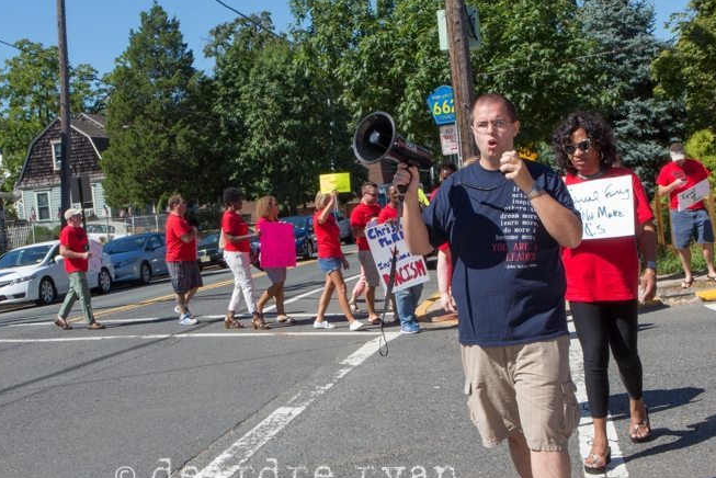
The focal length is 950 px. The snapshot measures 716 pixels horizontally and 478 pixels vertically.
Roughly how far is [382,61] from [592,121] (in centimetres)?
2240

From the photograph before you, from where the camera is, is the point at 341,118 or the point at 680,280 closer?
the point at 680,280

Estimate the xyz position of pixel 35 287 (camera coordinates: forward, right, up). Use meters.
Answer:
(20.57, -7.08, -1.07)

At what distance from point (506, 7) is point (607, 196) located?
2259 cm

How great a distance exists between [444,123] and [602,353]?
11.5 meters

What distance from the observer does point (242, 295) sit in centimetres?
1319

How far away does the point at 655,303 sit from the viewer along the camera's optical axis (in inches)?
471

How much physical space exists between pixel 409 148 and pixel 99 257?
14.8 meters

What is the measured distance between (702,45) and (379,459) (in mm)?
20484

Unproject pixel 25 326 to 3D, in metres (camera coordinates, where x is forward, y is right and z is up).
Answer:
(15.35, -5.45, -1.43)

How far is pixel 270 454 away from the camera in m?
6.09

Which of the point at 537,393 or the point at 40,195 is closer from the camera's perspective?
the point at 537,393

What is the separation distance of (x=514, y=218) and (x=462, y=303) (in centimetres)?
43

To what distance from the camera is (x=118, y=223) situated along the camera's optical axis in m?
44.2

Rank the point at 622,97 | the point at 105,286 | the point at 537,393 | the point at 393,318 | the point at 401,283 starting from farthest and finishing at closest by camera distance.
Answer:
the point at 622,97 → the point at 105,286 → the point at 393,318 → the point at 401,283 → the point at 537,393

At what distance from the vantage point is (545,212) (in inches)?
152

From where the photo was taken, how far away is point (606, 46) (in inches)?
1141

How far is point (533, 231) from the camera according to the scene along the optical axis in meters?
4.01

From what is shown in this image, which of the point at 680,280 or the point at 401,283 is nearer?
the point at 401,283

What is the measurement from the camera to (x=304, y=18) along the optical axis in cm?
3275

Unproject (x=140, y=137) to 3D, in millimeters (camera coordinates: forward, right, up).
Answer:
(51456, -11788, 5513)

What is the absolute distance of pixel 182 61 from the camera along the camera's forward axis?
54137 mm

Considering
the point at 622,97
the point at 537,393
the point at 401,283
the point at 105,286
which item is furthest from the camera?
the point at 622,97
